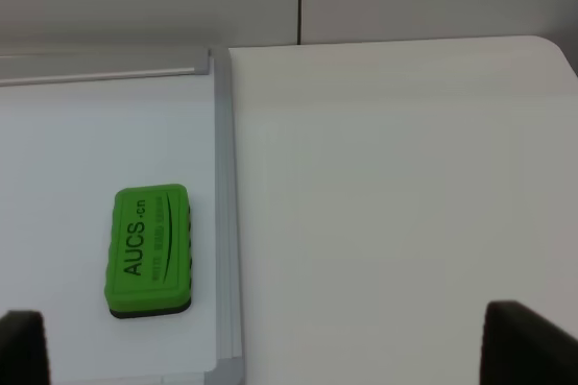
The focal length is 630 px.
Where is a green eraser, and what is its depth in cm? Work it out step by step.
Position in the image: (148, 271)
Endpoints: (108, 252), (188, 249)
Size in pixels = √((188 - 108)² + (252 - 249)²) = 80 px
Physical size ≈ 5.6 cm
Depth = focal length × physical size / size in pixels = 630 × 5.6 / 80 = 44.1 cm
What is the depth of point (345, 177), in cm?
52.3
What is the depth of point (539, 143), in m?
0.541
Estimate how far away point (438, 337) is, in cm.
42.1
